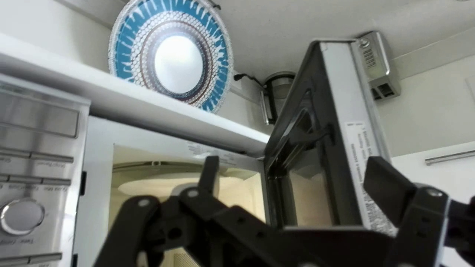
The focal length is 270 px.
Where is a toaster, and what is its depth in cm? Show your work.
Pixel: (378, 66)
Endpoints: (369, 31), (389, 97)
Apparent size = √((389 − 369)² + (97 − 31)²) = 69 px
True size ≈ 26.5 cm
Distance = focal length × true size ÷ apparent size = 270 × 26.5 ÷ 69 = 103.7 cm
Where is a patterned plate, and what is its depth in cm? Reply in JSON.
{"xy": [172, 55], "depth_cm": 80.8}
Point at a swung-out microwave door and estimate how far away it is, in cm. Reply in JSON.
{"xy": [326, 148], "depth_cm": 22.1}
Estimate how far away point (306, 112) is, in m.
0.27
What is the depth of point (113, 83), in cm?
30.1
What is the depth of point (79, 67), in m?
0.28
